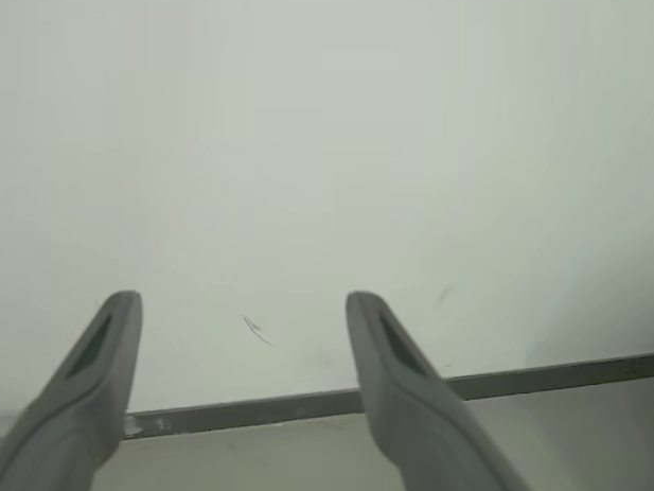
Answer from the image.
How much distance separates the camera from the surface at [388, 490]?
A) 142 centimetres
B) 69 centimetres
B
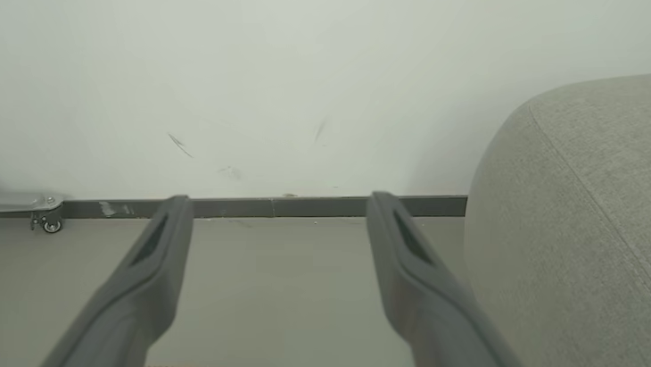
How much distance separates the camera from the surface at [520, 123]?
A) 50 centimetres
B) 70 centimetres
C) 99 centimetres
A
